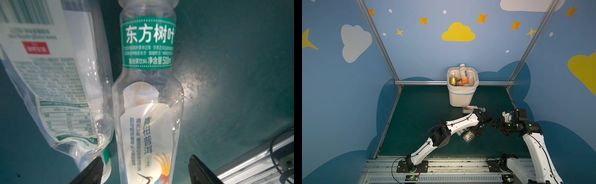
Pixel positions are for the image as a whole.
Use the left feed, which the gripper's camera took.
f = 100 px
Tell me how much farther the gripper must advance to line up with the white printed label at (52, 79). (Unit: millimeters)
Something like 7 millimeters.
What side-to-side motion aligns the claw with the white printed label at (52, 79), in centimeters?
6.2 centimeters left.
